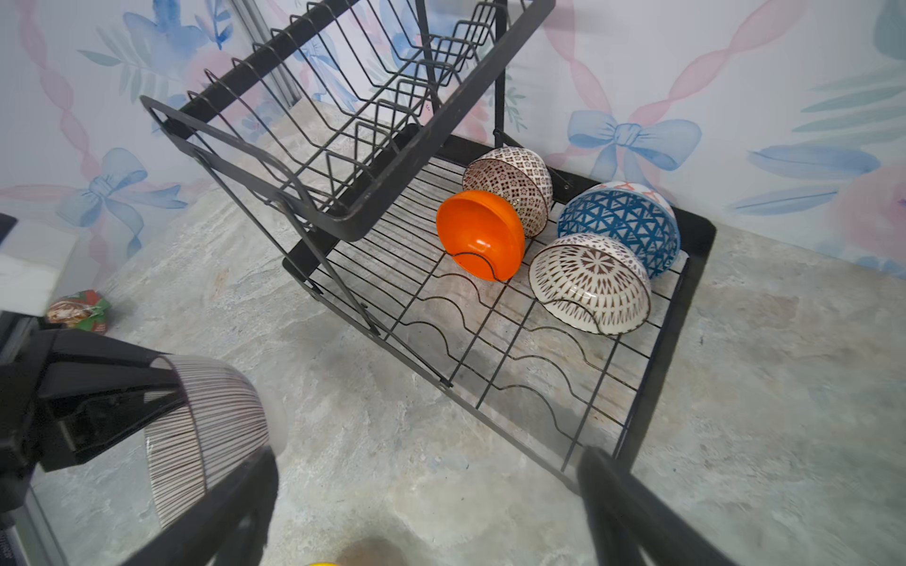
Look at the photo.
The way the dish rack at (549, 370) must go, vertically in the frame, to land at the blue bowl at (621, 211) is up.
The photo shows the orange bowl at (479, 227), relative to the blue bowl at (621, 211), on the left.
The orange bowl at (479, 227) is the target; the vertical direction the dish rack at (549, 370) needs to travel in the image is up.
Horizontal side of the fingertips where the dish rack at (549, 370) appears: right
